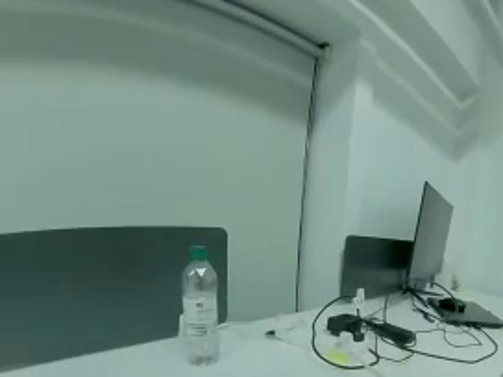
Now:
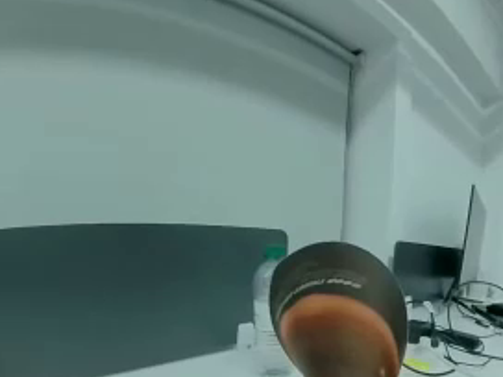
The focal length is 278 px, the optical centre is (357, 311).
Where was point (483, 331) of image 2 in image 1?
[424, 326]
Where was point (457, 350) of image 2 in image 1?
[387, 344]
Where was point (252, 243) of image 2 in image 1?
[185, 243]
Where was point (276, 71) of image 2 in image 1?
[235, 68]
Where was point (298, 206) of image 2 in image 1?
[255, 201]
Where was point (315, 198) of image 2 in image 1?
[272, 192]
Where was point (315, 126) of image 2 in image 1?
[274, 121]
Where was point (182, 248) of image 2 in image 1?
[126, 249]
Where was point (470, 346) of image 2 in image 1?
[401, 341]
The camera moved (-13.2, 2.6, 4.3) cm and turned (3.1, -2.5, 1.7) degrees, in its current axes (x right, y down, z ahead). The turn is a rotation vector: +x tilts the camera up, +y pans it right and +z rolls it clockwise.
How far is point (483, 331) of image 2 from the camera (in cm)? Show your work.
In image 1: (424, 326)
Lens distortion: too large to triangulate
Depth by eye ≈ 82.5 cm
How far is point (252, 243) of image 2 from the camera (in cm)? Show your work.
In image 1: (185, 243)
Lens distortion: too large to triangulate
Depth by eye ≈ 53.5 cm
